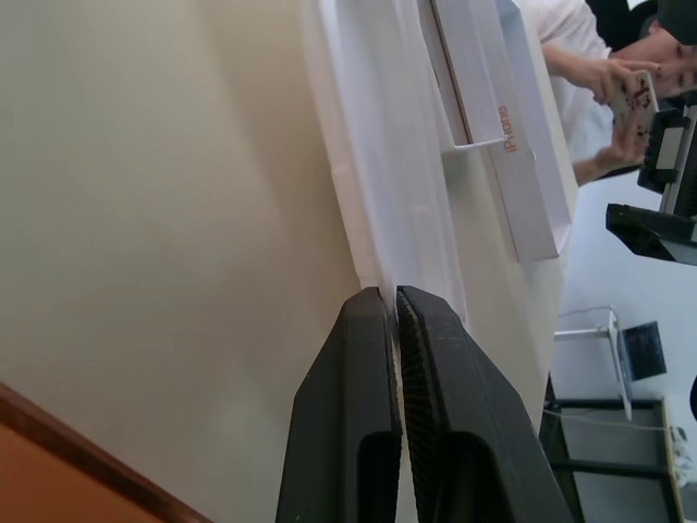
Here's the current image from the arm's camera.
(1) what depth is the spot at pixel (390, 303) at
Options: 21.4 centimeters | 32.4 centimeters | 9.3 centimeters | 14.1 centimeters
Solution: 9.3 centimeters
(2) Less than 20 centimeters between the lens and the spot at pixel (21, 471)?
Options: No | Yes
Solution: Yes
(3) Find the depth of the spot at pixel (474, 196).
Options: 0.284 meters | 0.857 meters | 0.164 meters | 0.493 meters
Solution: 0.284 meters
